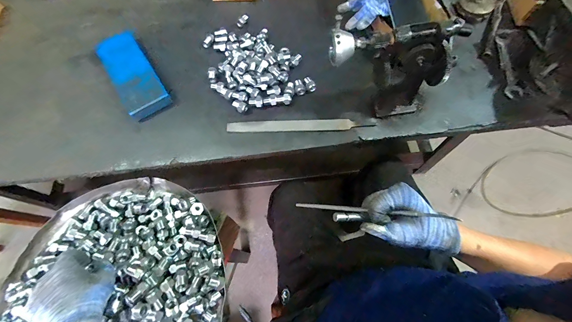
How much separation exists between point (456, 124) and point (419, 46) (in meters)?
0.205

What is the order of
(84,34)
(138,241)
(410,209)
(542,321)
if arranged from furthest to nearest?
(84,34), (138,241), (410,209), (542,321)

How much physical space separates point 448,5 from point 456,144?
0.524 metres

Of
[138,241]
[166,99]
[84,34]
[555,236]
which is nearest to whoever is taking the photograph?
[138,241]

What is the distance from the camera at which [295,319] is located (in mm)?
488

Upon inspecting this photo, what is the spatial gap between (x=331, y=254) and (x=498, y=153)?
2.868 feet

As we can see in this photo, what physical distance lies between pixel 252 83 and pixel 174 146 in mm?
211

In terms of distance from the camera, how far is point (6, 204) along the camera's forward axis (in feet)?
2.519

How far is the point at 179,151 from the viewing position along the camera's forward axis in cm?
52.6

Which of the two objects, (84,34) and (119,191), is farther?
(84,34)

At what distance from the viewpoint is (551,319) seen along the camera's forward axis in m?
0.179

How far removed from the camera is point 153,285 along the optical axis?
0.408m

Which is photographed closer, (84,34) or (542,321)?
(542,321)

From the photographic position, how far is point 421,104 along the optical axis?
53.4 centimetres

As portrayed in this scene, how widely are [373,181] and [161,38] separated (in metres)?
0.654

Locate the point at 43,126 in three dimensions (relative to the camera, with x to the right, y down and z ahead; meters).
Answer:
(-0.560, -0.079, 0.593)

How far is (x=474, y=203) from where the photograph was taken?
42.62 inches

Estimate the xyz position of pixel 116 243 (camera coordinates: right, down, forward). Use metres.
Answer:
(-0.304, 0.148, 0.461)

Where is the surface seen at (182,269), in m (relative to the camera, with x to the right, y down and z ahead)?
(-0.175, 0.184, 0.435)

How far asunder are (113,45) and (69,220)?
0.397m

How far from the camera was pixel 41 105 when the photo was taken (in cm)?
63.2

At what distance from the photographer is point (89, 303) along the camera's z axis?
324 mm

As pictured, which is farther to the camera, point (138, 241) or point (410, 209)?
point (138, 241)
